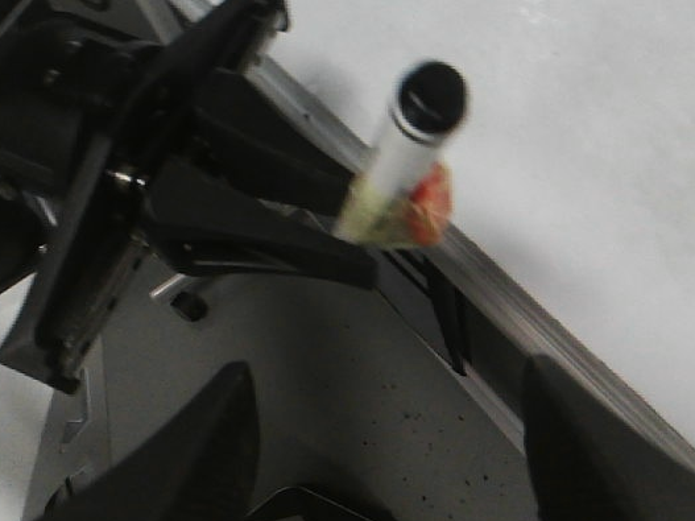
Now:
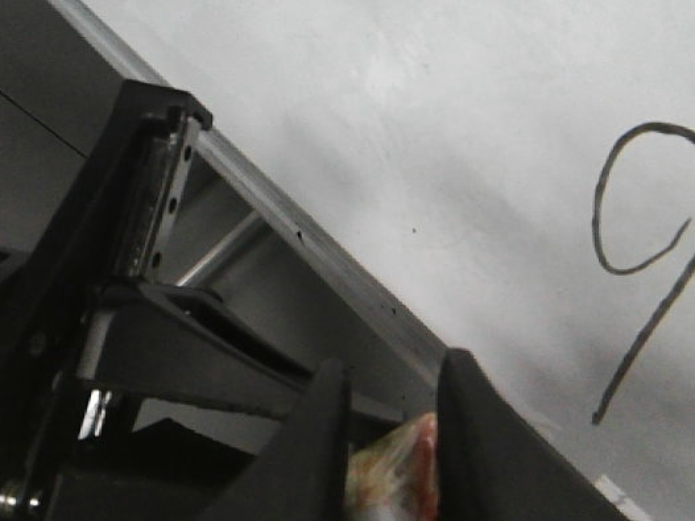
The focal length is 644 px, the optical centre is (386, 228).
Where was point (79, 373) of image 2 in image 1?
moved
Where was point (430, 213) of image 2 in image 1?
hidden
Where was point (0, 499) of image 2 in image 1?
moved
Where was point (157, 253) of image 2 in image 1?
moved
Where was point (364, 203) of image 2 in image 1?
[369, 77]
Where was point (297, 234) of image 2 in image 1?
[305, 117]
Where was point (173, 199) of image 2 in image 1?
moved
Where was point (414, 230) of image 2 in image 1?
hidden
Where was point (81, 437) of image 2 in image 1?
moved
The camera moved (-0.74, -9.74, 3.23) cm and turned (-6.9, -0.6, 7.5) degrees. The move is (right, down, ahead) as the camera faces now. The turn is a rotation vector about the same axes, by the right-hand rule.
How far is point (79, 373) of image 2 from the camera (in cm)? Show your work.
Same point in image 1: it moved, so can't triangulate
Estimated depth ≈ 14.8 cm
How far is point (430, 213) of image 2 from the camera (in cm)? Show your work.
Same point in image 1: hidden, so can't triangulate
Estimated depth ≈ 24.2 cm
